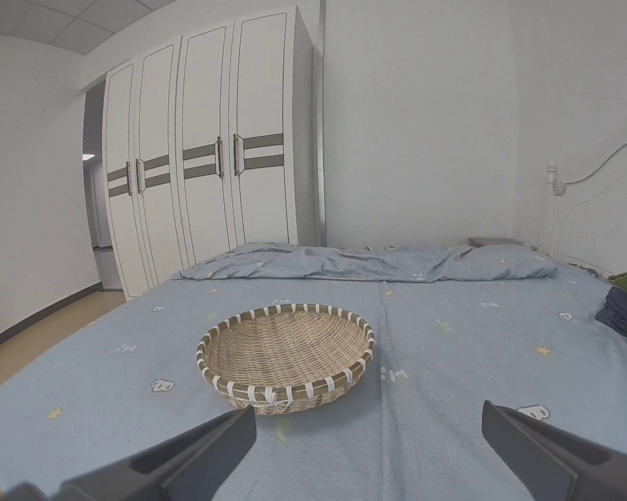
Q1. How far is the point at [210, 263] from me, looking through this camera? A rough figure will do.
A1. ~1180 millimetres.

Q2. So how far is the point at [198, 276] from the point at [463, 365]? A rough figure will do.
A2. ~1038 millimetres.

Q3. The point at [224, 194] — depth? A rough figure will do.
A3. ~1519 millimetres.

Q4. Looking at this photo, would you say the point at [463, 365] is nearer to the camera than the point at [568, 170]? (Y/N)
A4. Y.

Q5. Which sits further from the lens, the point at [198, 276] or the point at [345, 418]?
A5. The point at [198, 276].

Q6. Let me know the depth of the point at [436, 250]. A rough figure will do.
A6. ~988 millimetres.

